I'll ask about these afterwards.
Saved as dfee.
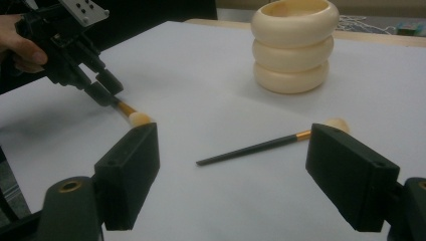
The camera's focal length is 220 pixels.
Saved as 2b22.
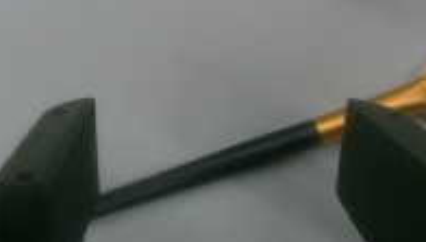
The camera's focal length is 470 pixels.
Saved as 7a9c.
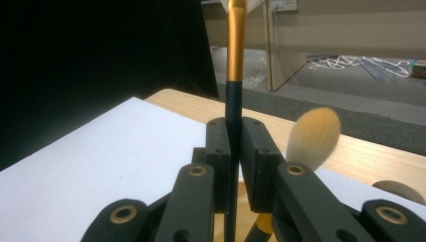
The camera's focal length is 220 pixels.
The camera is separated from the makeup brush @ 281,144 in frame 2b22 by 5 in.
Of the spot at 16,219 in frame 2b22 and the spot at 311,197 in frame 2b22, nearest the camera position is the spot at 16,219 in frame 2b22.
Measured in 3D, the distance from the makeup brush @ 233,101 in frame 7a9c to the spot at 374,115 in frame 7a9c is 65 in.
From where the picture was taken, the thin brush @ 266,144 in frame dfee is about 9 in away.
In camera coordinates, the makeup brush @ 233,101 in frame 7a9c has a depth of 3 in.
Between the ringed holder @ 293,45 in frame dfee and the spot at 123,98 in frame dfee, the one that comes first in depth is the ringed holder @ 293,45 in frame dfee.
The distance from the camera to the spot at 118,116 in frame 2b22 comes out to 6 in.
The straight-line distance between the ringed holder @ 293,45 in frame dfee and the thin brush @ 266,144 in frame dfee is 5 in.
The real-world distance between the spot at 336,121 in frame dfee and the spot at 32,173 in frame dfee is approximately 14 in.
